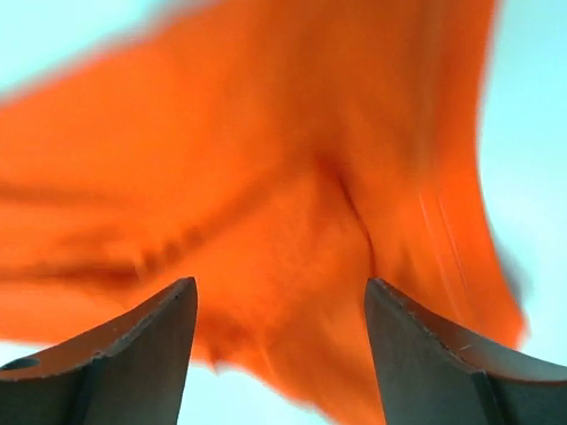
1. If you stretched a string from the spot at (164, 243) straight to the spot at (78, 24), how long would it be in cm? Tell me briefly.
roughly 13 cm
2. Say which is nearer to the lens: the spot at (78, 24) or the spot at (355, 103). Tell me briefly.
The closer one is the spot at (355, 103).
3. From the spot at (401, 77), how far is the spot at (450, 305) in cm? Tell me briefly.
Around 12 cm, point to point.
4. So how far is the spot at (505, 223) from the spot at (469, 156) in cm? Tell me briefly.
That's roughly 4 cm.
5. For this image, determine the depth of the spot at (401, 77). [cm] Tell me briefly.
Its depth is about 19 cm.
6. Compute the depth of the spot at (505, 223) in camera coordinates. [cm] Tell me briefly.
Depth: 20 cm.
